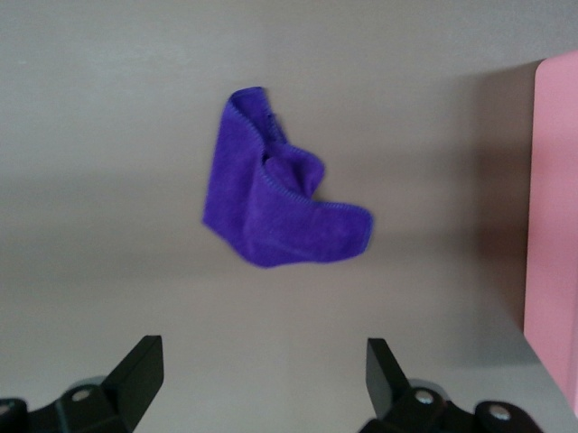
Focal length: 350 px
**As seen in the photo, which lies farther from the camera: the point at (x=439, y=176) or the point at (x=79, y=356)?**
point at (x=79, y=356)

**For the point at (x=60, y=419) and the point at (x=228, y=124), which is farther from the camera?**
point at (x=228, y=124)

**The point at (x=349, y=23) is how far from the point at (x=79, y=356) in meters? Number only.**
0.51

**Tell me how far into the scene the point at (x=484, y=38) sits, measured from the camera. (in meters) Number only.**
0.31

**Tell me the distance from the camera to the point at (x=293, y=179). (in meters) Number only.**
0.33

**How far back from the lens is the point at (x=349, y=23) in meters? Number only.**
0.31

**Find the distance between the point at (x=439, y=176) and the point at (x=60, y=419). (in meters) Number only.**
0.35

